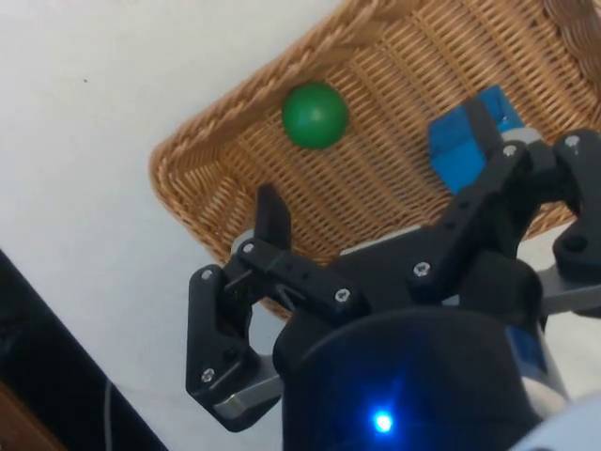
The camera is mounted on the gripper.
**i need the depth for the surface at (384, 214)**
17.2 inches

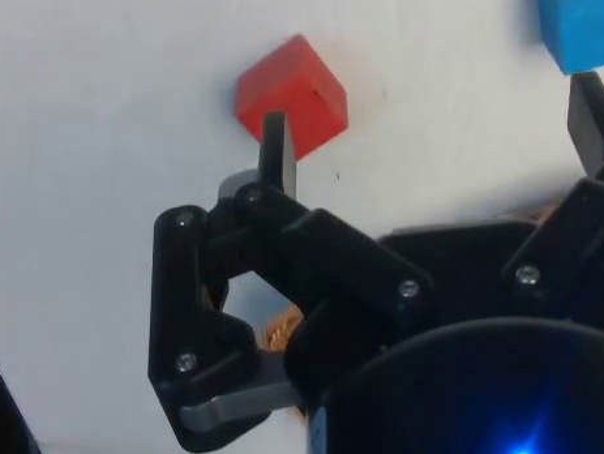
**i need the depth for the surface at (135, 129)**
20.7 inches

